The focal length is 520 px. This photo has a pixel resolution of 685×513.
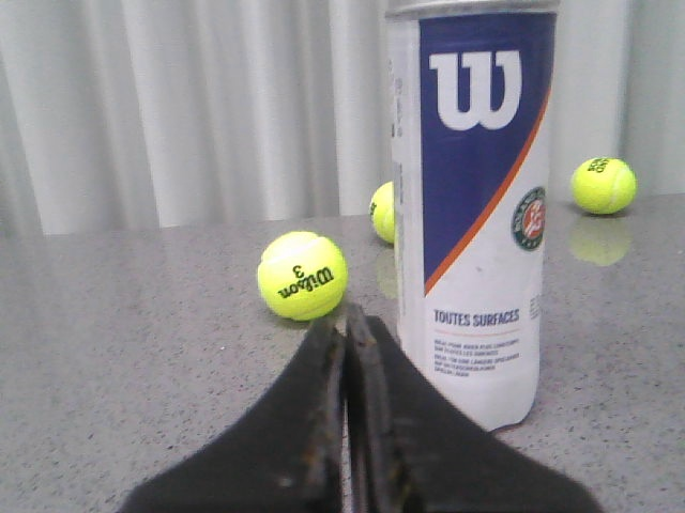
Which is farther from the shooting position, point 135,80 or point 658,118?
point 658,118

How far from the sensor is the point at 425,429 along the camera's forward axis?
7.2 cm

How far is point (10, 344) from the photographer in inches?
15.66

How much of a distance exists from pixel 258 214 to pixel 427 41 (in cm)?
50.0

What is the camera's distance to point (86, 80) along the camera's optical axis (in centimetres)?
63.3

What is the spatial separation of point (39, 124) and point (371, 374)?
65.9 cm

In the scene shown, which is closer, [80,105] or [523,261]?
[523,261]

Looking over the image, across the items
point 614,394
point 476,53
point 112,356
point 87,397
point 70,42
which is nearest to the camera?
point 476,53

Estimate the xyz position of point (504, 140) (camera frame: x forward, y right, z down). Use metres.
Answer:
(0.218, 0.067, -0.038)

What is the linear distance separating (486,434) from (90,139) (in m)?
0.68

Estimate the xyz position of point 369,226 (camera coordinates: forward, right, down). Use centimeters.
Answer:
(63.0, 3.2, -0.8)

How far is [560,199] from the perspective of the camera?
0.70 m

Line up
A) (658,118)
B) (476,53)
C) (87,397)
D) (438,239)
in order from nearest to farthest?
(476,53)
(438,239)
(87,397)
(658,118)

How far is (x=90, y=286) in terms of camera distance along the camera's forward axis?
49.7cm

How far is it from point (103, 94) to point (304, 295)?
1.422ft

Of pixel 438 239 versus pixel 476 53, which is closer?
pixel 476 53

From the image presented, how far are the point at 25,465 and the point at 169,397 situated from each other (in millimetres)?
79

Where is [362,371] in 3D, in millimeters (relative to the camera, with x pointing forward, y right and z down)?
(96, 3, 25)

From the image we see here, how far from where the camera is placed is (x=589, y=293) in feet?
1.39

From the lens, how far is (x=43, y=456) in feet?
0.91

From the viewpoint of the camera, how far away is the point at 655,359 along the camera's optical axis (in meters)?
0.33

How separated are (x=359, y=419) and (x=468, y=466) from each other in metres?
0.04

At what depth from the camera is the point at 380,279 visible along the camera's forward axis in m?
0.47
